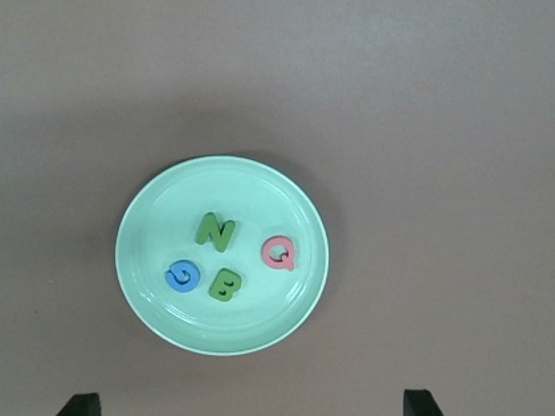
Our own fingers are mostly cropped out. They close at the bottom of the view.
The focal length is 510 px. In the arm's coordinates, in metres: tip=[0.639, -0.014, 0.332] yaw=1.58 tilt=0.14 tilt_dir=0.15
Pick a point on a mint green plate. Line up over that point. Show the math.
Mint green plate: at (247, 192)
Going straight down, the gripper lands at: (263, 188)
Offset right in the image ≈ -0.016 m
Offset up in the image ≈ -0.004 m
Image right, in the arm's axes = (cos(yaw), sin(yaw)) = (cos(1.58), sin(1.58)) = (-0.009, 1.000)
Image up, in the arm's axes = (-sin(yaw), cos(yaw)) = (-1.000, -0.009)
Move = offset right · image right + offset up · image up = -0.016 · (-0.009, 1.000) + (-0.004) · (-1.000, -0.009) = (0.004, -0.016) m
New position = tip + move = (0.639, -0.014) + (0.004, -0.016) = (0.643, -0.030) m
Length of the move = √(0.004² + (-0.016)²) = 0.016 m
Already lined up (within 0.02 m)? 0.016 < 0.02, so yes
